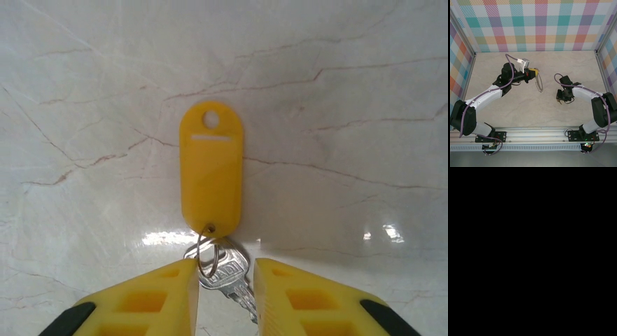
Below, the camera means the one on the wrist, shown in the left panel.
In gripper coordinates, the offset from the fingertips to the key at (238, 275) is 0.01 m to the right, 0.01 m down and 0.01 m forward.
